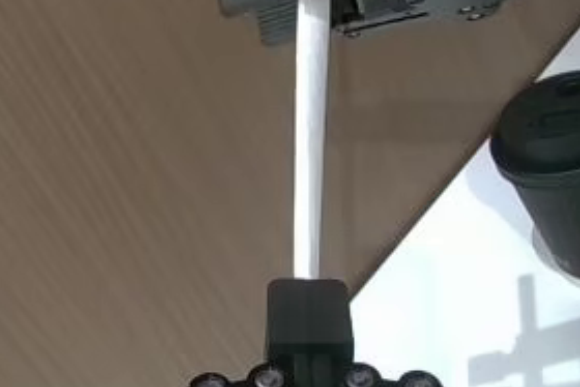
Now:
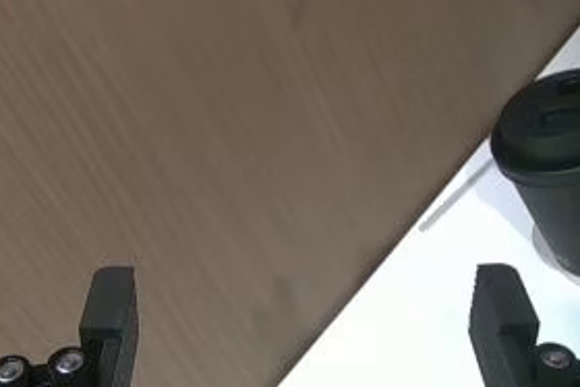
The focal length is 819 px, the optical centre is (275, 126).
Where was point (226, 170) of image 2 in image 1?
[226, 172]
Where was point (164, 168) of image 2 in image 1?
[164, 170]
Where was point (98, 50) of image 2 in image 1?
[98, 52]
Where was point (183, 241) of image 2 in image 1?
[183, 242]
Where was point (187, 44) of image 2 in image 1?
[187, 46]
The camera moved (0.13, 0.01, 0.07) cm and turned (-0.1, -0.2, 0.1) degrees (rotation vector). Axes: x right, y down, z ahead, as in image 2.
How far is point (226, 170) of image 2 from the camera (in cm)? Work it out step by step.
Same point in image 1: (226, 172)
Lens distortion: small
With the camera's turn undone = (226, 172) rotated by (0.1, 0.2, -0.1) degrees = (229, 171)
Shift in x = 229 - 226 = 3 px, too small to triangulate
Estimated depth ~ 48.7 cm
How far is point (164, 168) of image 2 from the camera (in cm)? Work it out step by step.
Same point in image 1: (164, 170)
Lens distortion: small
With the camera's turn undone = (164, 170) rotated by (0.1, 0.2, -0.1) degrees = (167, 169)
Shift in x = 167 - 164 = 3 px, too small to triangulate
Estimated depth ~ 45.9 cm
